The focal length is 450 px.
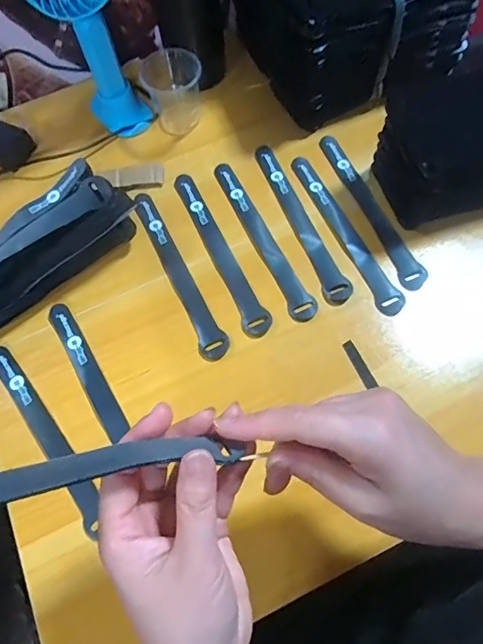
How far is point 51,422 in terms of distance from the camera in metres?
0.406

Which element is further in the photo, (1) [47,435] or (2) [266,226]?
(2) [266,226]

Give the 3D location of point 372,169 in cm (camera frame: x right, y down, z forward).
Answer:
(13.9, -16.3, 48.4)

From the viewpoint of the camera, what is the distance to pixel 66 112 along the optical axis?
60.8 cm

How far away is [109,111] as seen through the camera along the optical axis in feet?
1.805

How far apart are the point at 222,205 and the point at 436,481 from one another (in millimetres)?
356

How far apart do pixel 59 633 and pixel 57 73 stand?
0.634 m

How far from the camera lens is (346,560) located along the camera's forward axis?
0.345 metres

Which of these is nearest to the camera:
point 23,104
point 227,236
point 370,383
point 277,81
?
point 370,383

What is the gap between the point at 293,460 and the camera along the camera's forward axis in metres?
0.233

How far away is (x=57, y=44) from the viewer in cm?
58.0

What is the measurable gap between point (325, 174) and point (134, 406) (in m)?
0.317

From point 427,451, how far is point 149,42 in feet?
2.067

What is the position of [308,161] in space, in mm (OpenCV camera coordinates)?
(75, -179, 506)

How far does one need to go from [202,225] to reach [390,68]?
0.900ft

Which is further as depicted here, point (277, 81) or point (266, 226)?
point (277, 81)

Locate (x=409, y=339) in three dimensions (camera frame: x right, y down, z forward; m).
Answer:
(0.152, 0.016, 0.408)

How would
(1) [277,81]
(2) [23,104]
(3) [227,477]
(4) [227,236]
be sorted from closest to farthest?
1. (3) [227,477]
2. (4) [227,236]
3. (1) [277,81]
4. (2) [23,104]

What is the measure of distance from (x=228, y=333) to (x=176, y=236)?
12.6cm

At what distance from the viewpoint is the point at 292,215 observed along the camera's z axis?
18.89 inches

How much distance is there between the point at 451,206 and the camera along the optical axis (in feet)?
1.667

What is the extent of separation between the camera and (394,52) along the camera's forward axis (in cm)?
49.3
